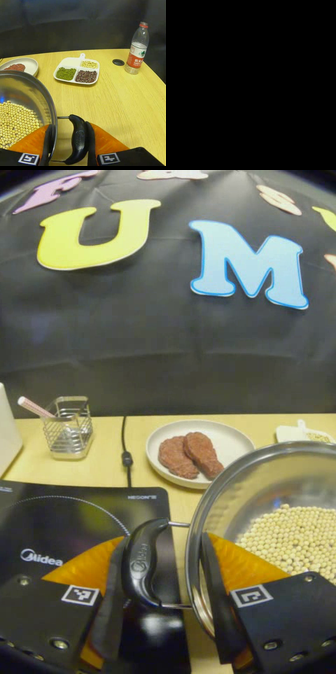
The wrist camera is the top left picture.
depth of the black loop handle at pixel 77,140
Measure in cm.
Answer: 10.5 cm.
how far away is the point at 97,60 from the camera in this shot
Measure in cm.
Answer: Close to 52.5 cm.
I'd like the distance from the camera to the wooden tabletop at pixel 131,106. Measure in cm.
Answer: The depth is 31.3 cm.
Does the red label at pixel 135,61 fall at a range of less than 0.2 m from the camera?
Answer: nope
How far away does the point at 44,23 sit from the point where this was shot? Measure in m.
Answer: About 0.478 m from the camera.
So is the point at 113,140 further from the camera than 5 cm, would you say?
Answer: yep
